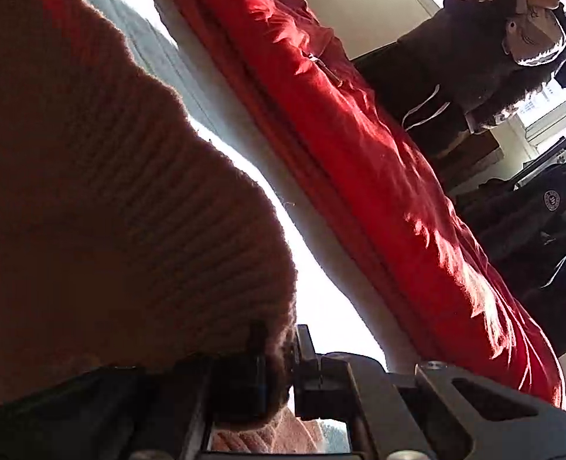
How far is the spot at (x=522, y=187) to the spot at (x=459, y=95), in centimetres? 50.3
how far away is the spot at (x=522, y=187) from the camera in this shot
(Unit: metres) 1.331
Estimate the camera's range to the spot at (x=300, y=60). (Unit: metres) 0.736
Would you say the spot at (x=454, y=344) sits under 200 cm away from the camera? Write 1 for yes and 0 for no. 1
